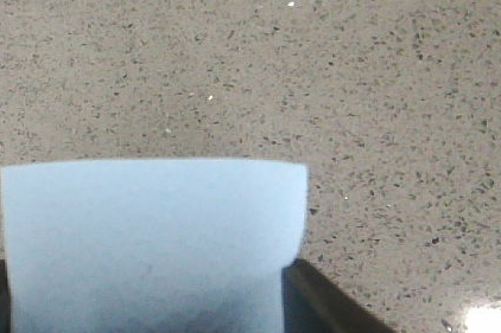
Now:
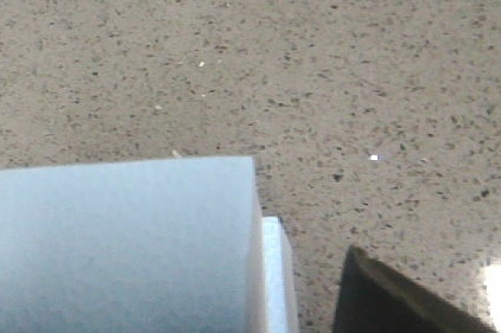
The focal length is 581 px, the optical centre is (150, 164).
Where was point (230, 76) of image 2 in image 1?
[234, 112]
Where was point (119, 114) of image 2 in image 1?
[133, 132]
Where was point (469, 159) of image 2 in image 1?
[426, 210]
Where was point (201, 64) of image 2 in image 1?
[209, 98]
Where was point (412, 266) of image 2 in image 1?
[366, 294]
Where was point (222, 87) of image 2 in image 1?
[225, 120]
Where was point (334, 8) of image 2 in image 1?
[330, 65]
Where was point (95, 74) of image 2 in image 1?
[116, 94]
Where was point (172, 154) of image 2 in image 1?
hidden
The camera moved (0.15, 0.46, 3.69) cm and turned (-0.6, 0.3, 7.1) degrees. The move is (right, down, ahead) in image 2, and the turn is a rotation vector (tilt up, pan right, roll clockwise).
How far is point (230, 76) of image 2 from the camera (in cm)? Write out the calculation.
Match in image 1: (234, 112)
Lens distortion: small
Without the rotation = (234, 112) rotated by (0.6, -0.3, -7.1) degrees = (224, 96)
Disparity in y = 96 − 76 = 20 px
Pixels from centre = 96 − 164 = -68 px
Depth = (focal length × move down − pixels from centre × move ahead) ÷ disparity = (581 × 0.46 − (-68) × 3.69) ÷ 20 = (267.26 − (-250.92)) ÷ 20 = 518.18 ÷ 20 = 25.9 cm
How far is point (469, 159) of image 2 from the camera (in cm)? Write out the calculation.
Match in image 1: (426, 210)
Lens distortion: small
Without the rotation = (426, 210) rotated by (0.6, -0.3, -7.1) degrees = (425, 170)
Disparity in x = 425 − 469 = -44 px
Pixels from centre = 425 − 150 = 275 px
Depth = (focal length × move right − pixels from centre × move ahead) ÷ disparity = (581 × 0.15 − 275 × 3.69) ÷ (-44) = (87.15 − 1014.75) ÷ (-44) = -927.6 ÷ (-44) = 21.1 cm
